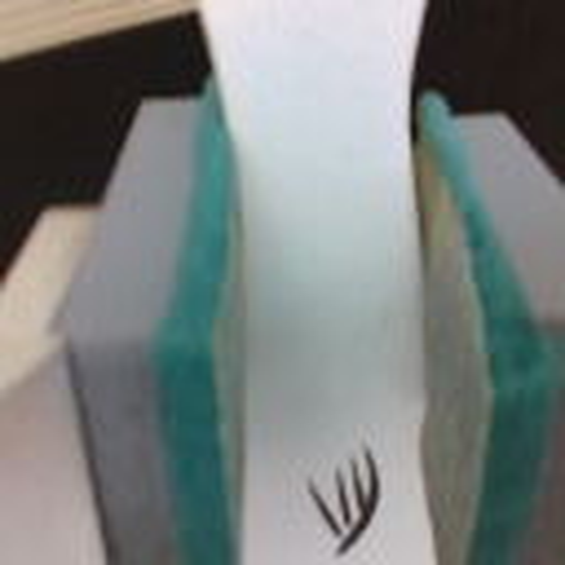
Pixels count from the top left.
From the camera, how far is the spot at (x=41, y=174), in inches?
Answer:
4.7 inches
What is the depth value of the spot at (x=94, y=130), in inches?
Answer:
4.5 inches
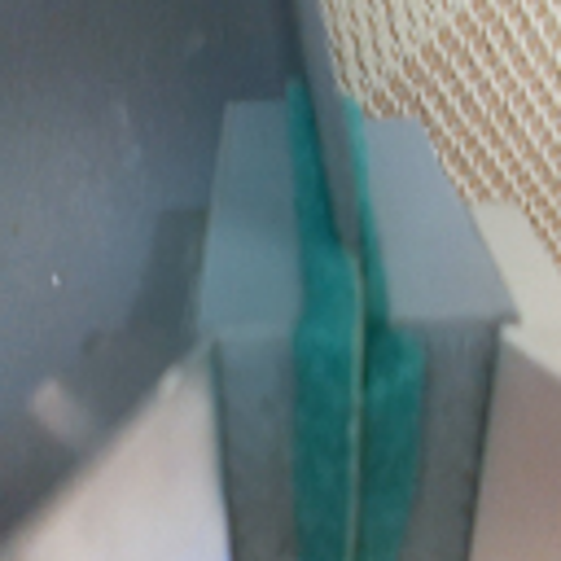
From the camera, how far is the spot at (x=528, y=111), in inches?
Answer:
2.9 inches
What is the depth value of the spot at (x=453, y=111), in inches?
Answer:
3.0 inches
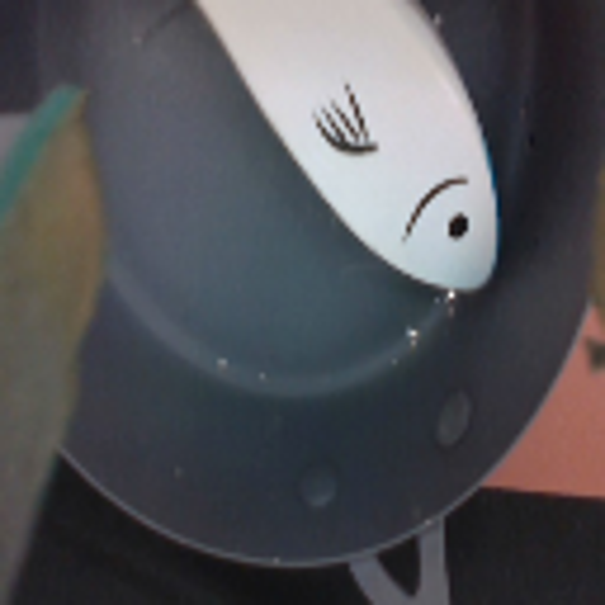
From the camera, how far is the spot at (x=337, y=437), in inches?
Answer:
5.9 inches
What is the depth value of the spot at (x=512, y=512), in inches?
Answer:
8.8 inches
